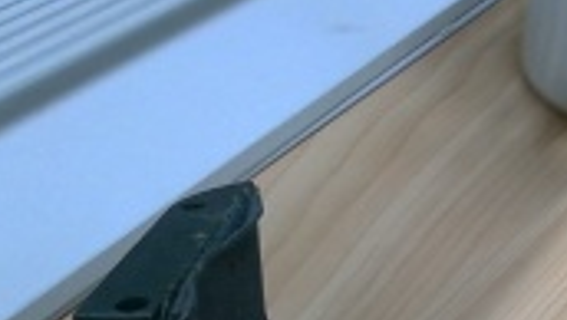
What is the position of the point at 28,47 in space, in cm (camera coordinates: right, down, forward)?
(-9.5, -4.1, 30.5)

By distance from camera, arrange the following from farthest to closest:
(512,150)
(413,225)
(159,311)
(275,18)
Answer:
1. (275,18)
2. (512,150)
3. (413,225)
4. (159,311)

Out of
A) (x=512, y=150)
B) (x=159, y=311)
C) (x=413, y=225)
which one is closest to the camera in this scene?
(x=159, y=311)

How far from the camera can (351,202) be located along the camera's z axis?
247 mm

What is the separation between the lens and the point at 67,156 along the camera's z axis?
25.6cm

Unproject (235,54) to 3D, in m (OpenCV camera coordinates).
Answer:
(-0.017, -0.040, 0.291)

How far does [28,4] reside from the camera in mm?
328

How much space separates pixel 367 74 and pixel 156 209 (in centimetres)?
10.1

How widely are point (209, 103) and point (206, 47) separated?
35 mm

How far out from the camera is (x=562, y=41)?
252 mm

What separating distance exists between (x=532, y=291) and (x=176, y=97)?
14.4 centimetres

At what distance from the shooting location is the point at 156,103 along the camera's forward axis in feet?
0.895

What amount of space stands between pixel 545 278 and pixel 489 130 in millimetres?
74

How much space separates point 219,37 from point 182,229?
0.212 meters

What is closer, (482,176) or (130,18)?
(482,176)

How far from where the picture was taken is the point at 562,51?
0.254 m

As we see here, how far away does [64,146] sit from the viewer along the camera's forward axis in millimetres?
260

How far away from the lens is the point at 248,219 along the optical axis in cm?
10.1

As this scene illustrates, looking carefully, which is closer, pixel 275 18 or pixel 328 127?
pixel 328 127

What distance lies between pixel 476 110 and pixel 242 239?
0.202m

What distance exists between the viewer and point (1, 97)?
283 millimetres

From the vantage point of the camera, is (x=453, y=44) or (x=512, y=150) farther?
(x=453, y=44)

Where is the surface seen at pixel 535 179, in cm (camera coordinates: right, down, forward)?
(9.0, 0.6, 24.7)
